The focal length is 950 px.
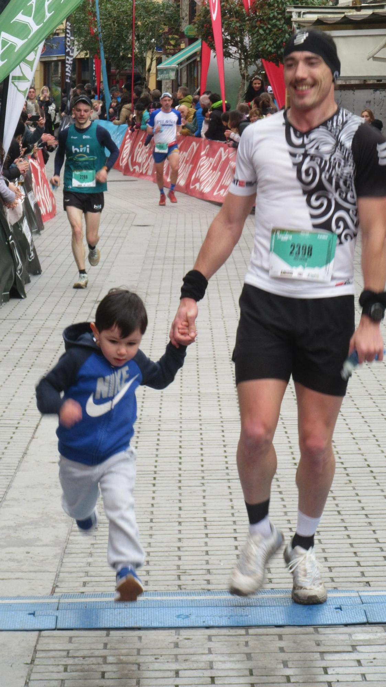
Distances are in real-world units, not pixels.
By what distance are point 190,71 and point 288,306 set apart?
1692 inches

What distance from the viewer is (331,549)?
4.03 m

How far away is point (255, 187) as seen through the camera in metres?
3.49

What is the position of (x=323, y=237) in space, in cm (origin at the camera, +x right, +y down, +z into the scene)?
(44, -36, 324)

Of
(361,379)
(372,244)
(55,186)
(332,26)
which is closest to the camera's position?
(372,244)

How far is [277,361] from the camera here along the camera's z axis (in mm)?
3332

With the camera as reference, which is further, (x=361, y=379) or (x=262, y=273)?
(x=361, y=379)

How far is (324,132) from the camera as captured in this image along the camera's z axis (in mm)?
3244

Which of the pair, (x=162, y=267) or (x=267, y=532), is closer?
(x=267, y=532)

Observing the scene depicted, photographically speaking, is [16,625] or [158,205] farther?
[158,205]

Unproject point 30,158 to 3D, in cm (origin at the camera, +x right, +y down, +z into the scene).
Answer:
(-235, -268, 1371)

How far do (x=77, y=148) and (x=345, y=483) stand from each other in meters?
6.41

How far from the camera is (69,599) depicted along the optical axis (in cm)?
347

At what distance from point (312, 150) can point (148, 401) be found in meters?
3.39

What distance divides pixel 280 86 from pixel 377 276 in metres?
15.2

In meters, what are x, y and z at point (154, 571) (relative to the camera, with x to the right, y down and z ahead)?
(-0.16, 0.92, 3.82)

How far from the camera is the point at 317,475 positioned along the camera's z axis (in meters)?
3.49

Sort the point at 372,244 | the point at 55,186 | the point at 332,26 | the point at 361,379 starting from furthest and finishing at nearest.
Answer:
the point at 332,26 > the point at 55,186 > the point at 361,379 > the point at 372,244

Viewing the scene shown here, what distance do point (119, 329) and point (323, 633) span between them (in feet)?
4.17

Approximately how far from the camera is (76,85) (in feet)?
193

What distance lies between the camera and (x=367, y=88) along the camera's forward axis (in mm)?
17875

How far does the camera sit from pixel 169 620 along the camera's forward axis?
3.35 meters

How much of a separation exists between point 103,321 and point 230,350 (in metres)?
4.44
